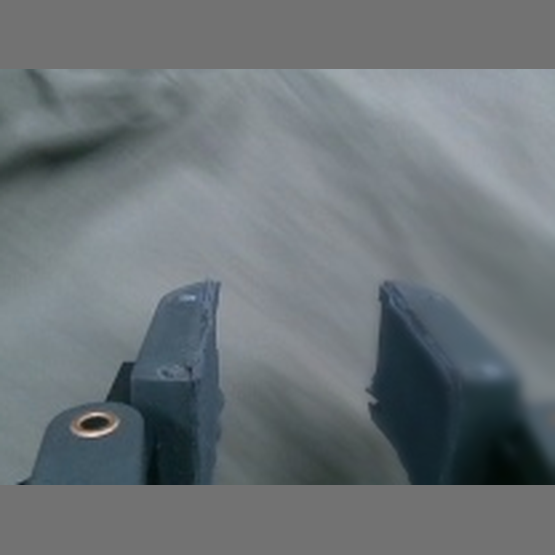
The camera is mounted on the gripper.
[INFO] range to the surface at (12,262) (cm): 16
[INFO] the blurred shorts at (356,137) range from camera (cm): 19
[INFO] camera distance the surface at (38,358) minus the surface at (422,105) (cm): -5
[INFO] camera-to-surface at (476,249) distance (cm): 17
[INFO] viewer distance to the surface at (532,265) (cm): 16
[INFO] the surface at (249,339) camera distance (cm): 15
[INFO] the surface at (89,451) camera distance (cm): 6
